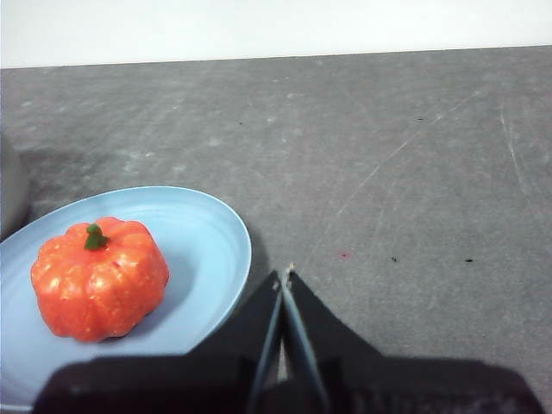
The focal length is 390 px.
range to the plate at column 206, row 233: 0.323 m
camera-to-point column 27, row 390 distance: 0.226 m
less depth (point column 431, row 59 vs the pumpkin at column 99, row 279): the pumpkin at column 99, row 279
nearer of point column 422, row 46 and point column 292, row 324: point column 292, row 324
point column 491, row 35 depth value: 0.676 m
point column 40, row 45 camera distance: 0.764 m
